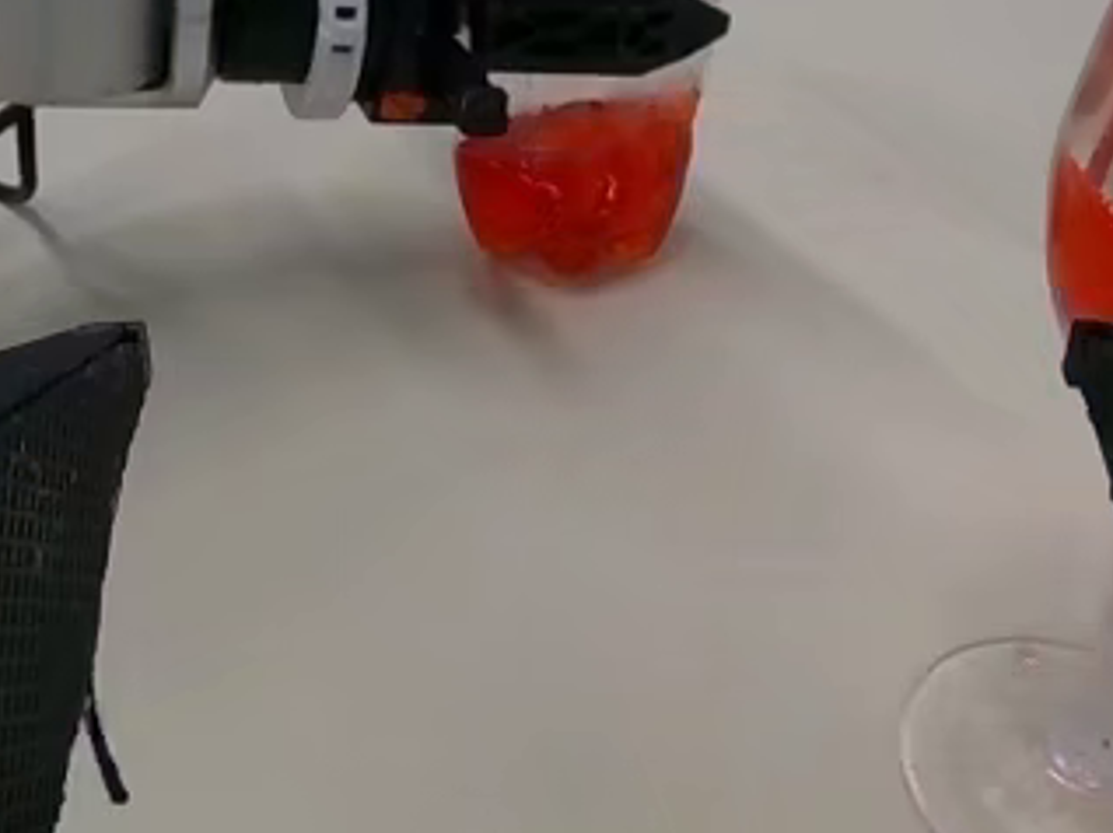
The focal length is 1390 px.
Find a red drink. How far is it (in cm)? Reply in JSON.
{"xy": [568, 197], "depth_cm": 39.0}
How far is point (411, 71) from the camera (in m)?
0.354
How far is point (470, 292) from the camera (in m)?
0.407
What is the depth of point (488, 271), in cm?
41.7
